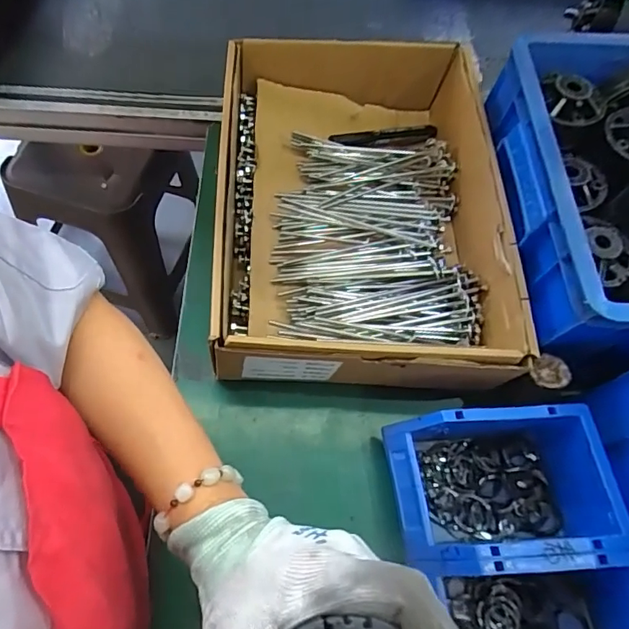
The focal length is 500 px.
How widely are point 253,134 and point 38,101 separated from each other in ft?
1.00

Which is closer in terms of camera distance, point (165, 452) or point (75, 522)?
point (75, 522)

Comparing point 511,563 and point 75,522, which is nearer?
point 75,522

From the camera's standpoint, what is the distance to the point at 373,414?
49.0cm

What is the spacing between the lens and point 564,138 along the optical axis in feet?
1.72

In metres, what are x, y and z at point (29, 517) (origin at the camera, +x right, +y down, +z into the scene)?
(-0.125, 0.089, 0.201)

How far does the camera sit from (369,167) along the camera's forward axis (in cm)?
54.5

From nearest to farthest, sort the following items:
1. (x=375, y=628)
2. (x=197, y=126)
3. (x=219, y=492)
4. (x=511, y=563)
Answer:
(x=375, y=628), (x=219, y=492), (x=511, y=563), (x=197, y=126)

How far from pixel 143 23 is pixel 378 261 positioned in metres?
0.57

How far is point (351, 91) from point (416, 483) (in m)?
0.45

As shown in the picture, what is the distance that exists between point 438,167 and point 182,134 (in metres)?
0.32

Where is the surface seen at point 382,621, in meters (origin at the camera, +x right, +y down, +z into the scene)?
(0.025, 0.126, 0.215)

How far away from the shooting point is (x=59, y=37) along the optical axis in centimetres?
71.9

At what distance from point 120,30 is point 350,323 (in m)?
0.62

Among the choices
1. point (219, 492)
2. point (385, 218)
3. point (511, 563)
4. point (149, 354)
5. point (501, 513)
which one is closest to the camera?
point (219, 492)

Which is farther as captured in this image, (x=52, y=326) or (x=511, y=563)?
(x=511, y=563)

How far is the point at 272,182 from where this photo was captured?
0.52 meters

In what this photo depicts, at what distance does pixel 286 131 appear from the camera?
0.56 m

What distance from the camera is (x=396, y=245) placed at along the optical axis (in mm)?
510

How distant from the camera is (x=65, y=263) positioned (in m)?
0.32

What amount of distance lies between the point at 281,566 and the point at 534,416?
0.922 ft

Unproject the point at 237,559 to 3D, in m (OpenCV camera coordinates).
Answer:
(-0.040, 0.122, 0.246)

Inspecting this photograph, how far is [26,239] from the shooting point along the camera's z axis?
0.29 meters
